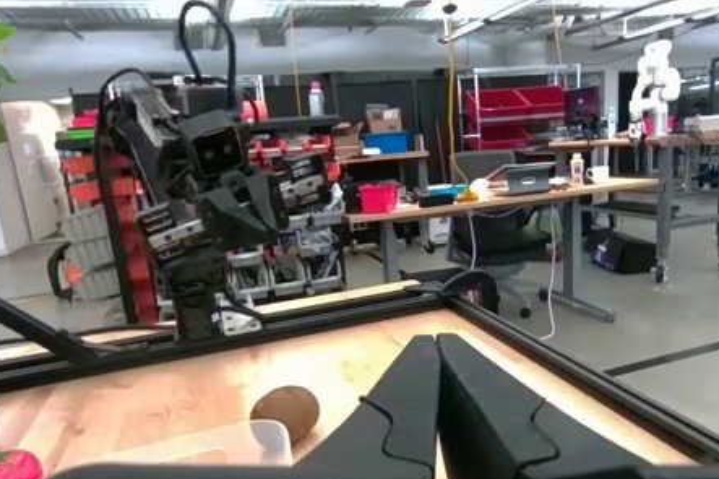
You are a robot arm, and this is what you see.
the small red tomato-like ball located at (2, 476) along-axis offset from the gripper tips: 8.4 in
L/R of the small red tomato-like ball located at (2, 476) w.r.t. gripper: Left
Image up/down needed from the tool axis for the small red tomato-like ball located at (2, 476): Down
